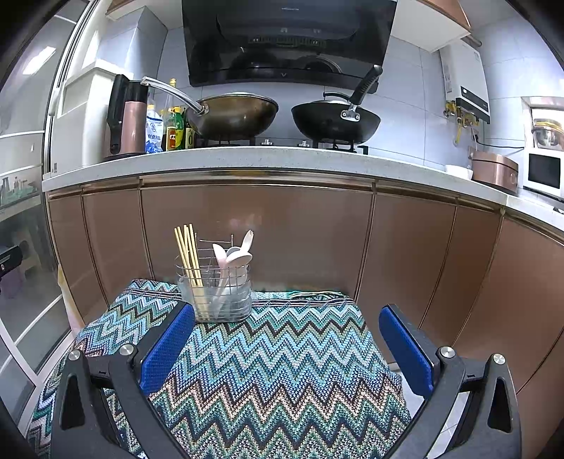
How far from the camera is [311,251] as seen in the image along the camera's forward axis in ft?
1.70

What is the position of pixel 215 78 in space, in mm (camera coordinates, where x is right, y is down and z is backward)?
(-338, -760, -771)

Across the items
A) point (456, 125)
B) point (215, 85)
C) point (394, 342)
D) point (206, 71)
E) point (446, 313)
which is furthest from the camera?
point (456, 125)

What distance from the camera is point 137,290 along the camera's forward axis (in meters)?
0.46

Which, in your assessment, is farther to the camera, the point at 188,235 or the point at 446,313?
the point at 446,313

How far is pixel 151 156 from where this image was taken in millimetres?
409

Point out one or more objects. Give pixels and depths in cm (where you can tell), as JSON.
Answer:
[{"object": "cream spork", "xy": [247, 239], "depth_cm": 39.1}, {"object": "pale grey-blue spoon", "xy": [231, 250]}, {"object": "wire utensil holder", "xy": [214, 289]}, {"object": "worktop", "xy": [282, 371], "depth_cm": 31.1}]

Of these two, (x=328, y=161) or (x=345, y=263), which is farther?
(x=345, y=263)

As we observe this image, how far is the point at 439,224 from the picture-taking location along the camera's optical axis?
504 mm

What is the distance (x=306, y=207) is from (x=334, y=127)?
32.8 centimetres

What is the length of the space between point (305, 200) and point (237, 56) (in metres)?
0.80

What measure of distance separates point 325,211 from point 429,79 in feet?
3.99

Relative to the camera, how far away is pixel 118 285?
0.54m

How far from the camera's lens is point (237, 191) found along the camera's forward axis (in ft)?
1.50

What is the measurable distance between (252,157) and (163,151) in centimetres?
51.9

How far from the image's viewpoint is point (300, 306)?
482 mm

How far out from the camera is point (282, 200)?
46.9cm

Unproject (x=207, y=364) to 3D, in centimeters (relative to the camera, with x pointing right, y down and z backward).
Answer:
(-13.4, 21.0, -30.6)
